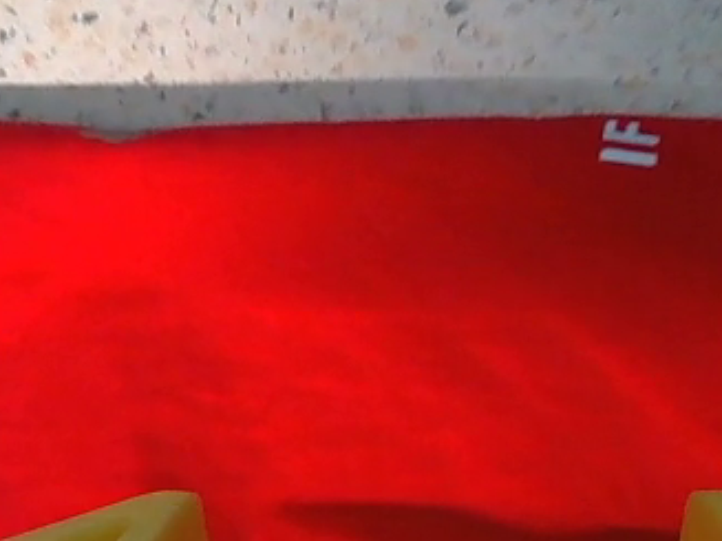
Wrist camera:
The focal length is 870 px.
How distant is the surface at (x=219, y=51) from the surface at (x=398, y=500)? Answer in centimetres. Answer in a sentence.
The distance of the surface at (x=398, y=500) from the surface at (x=219, y=51) is about 9 cm.
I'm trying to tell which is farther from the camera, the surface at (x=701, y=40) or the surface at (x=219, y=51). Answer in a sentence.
Between the surface at (x=701, y=40) and the surface at (x=219, y=51), the object deeper in the scene is the surface at (x=219, y=51).
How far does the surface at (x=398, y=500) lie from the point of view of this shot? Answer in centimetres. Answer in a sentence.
From where the picture was taken, the surface at (x=398, y=500) is about 16 cm away.
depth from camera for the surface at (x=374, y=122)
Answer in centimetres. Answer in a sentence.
The scene depth at the surface at (x=374, y=122) is 16 cm.
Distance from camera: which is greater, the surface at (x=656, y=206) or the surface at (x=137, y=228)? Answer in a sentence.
For the surface at (x=656, y=206) versus the surface at (x=137, y=228), the deeper object is the surface at (x=137, y=228).
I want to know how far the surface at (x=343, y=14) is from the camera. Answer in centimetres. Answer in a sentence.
The camera sees the surface at (x=343, y=14) at a depth of 16 cm.
